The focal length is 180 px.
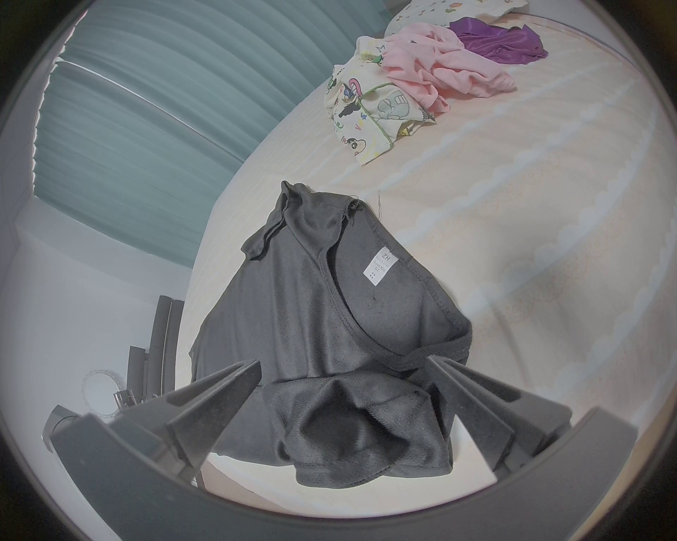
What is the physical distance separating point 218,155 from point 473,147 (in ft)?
5.640

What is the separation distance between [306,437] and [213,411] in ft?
0.208

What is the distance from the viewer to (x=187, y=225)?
159.7 centimetres

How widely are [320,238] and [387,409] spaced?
0.181 metres

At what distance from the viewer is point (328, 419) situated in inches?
3.90

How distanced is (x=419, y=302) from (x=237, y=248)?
0.428m

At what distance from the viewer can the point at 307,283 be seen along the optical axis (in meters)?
0.208

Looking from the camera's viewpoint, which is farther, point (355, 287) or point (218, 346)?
point (218, 346)

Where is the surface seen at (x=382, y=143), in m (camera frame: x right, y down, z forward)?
(0.058, -0.166, 0.205)

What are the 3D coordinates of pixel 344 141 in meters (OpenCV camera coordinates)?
(0.010, -0.222, 0.272)

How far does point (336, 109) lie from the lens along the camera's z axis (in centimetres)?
26.5

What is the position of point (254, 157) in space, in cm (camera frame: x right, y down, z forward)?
(-44.8, -60.0, 82.4)

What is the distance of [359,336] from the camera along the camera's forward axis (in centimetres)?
15.0

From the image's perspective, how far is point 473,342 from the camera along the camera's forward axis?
0.323 feet

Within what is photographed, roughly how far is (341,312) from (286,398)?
98 mm

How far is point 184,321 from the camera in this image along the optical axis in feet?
2.082

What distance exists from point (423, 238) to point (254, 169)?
0.780 metres

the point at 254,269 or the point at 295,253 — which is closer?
the point at 295,253

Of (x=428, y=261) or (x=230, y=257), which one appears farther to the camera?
(x=230, y=257)

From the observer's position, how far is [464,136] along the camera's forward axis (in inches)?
5.72

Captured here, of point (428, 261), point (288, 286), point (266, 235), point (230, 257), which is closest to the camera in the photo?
point (428, 261)

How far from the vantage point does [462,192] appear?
134 mm

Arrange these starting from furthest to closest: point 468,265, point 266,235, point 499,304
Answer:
point 266,235, point 468,265, point 499,304
